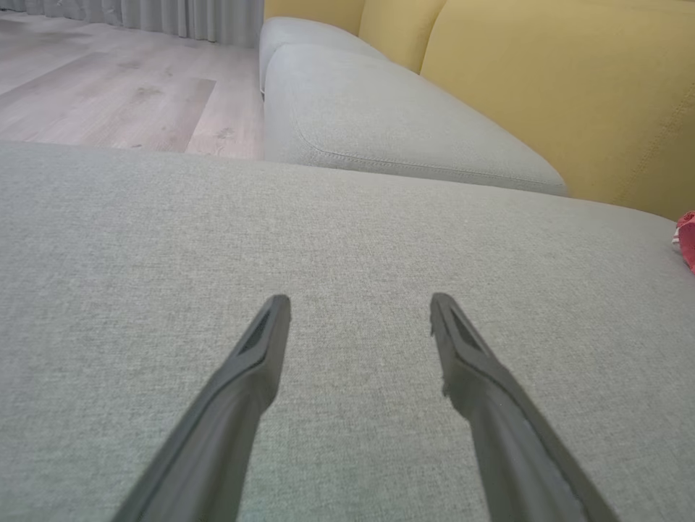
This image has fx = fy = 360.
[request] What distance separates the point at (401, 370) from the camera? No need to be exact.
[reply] Approximately 17 cm.
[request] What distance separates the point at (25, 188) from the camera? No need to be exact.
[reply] Approximately 25 cm.
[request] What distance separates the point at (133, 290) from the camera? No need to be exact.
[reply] Approximately 18 cm.
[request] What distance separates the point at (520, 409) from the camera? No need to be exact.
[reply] Approximately 7 cm.
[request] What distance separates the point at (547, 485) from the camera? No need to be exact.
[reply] Approximately 5 cm.
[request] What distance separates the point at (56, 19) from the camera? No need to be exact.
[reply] Approximately 269 cm.
